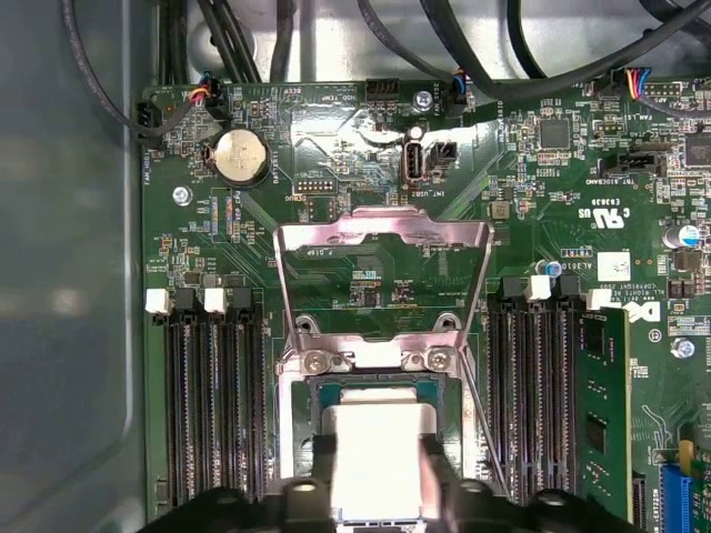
[request] How far would I have to move to get from the round coin battery at pixel (241, 156) to the spot at (27, 459) in a straight line?
[reply] 11.4 centimetres.
[request] the spot at (102, 419) or the spot at (441, 488) nearer to camera
[reply] The spot at (441, 488).
[request] What is the distance between the camera and the spot at (27, 459)?
[reply] 11.2 centimetres.
[request] The round coin battery at pixel (241, 156) — depth?
[reply] 16.6 centimetres.
[request] depth from camera for the spot at (437, 179)
[reply] 17.2 centimetres.
[request] Estimate the camera's range to the spot at (441, 431).
[reply] 16.9 centimetres.
[request] Estimate how far the spot at (437, 179) lies from the spot at (102, 419) in the physical scene.
[reply] 14.7 centimetres.
